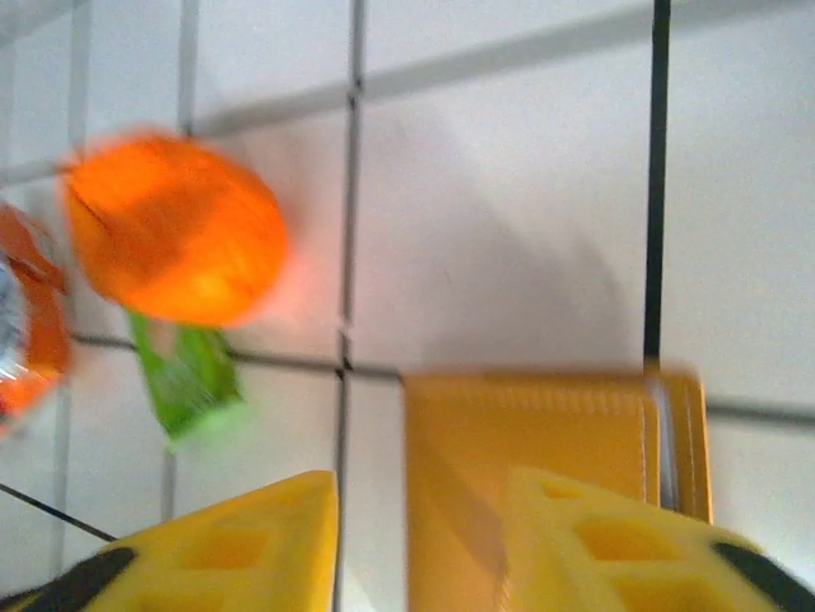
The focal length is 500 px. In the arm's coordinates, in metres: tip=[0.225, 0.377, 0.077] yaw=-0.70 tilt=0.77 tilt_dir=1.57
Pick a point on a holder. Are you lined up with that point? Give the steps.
Holder: pixel (536, 434)
Going straight down, the gripper lands at: (509, 456)
Offset right in the image ≈ 0.007 m
Offset up in the image ≈ 0.006 m
Image right, in the arm's axes = (cos(yaw), sin(yaw)) = (cos(-0.70), sin(-0.70)) = (0.765, -0.644)
Image up, in the arm's axes = (-sin(yaw), cos(yaw)) = (0.644, 0.765)
Move = offset right * image right + offset up * image up = 0.007 * (0.765, -0.644) + 0.006 * (0.644, 0.765) = (0.009, 0.000) m
New position = tip + move = (0.225, 0.377) + (0.009, 0.000) = (0.234, 0.377) m
Length of the move = sqrt(0.009^2 + 0.000^2) = 0.009 m
Lined up (within 0.02 m)? 0.009 < 0.02, so yes
